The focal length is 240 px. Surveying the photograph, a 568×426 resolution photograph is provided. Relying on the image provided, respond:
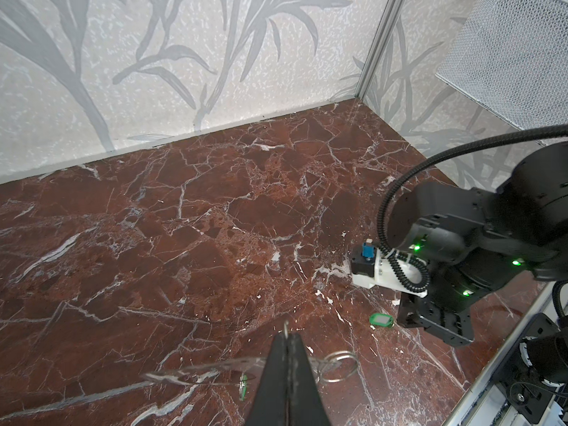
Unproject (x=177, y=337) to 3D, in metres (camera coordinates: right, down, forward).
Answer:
(-0.161, 0.175, 0.365)

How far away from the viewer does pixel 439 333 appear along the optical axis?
27.3cm

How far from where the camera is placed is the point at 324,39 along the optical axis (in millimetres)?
673

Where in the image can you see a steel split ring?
(339, 365)

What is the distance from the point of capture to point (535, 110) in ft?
1.675

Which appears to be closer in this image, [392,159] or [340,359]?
[340,359]

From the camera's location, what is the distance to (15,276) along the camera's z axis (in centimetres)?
38.0

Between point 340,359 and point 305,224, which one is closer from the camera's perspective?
point 340,359

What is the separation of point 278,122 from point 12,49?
519mm

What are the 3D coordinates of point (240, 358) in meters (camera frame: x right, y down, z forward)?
(-0.064, 0.204, 0.361)

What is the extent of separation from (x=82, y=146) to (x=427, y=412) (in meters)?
0.800

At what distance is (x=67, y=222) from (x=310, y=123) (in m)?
0.612

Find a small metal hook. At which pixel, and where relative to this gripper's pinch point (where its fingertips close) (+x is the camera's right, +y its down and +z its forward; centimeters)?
(285, 326), offset (0.3, 12.4, 30.0)

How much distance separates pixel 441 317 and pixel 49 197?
2.197 ft

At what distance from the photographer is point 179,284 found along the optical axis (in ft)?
1.339

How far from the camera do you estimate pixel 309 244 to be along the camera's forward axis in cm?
48.8

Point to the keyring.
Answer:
(207, 371)

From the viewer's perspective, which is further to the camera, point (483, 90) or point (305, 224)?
point (483, 90)

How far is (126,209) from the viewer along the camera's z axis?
0.470 metres

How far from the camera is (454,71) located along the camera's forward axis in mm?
550
